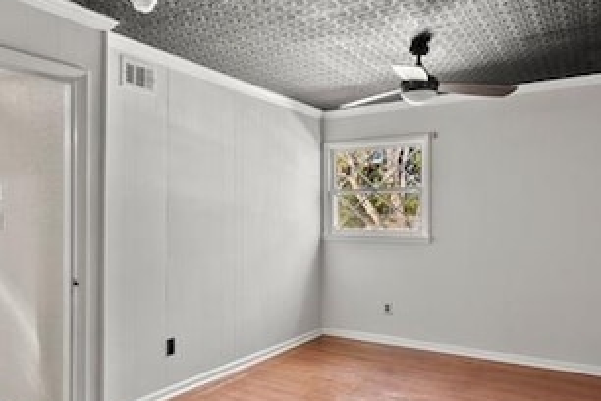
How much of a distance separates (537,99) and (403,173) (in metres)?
1.33

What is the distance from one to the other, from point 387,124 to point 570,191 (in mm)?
1737

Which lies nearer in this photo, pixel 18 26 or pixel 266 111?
pixel 18 26

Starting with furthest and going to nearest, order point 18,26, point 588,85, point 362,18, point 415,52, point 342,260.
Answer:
point 342,260 → point 588,85 → point 415,52 → point 362,18 → point 18,26

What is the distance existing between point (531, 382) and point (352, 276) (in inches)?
75.6

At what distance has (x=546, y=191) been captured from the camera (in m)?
4.83

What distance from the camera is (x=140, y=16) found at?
301 centimetres

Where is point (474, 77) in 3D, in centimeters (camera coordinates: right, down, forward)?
(139, -101, 461)

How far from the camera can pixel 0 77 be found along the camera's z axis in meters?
3.30

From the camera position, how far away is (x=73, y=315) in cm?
282

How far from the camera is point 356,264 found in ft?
18.5

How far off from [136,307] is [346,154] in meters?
3.13

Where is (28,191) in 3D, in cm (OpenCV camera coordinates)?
(-173, -5, 314)

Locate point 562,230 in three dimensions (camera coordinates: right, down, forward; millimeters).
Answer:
(2167, 267, 4764)

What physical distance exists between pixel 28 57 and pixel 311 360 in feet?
11.3

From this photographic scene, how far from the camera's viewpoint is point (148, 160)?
360cm

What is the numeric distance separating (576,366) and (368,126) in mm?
2853

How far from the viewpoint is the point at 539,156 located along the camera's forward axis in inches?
192

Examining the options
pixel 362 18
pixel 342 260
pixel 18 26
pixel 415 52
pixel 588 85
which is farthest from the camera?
pixel 342 260

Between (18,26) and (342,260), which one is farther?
(342,260)

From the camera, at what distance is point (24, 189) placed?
10.4 feet

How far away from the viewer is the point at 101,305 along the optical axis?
2933mm
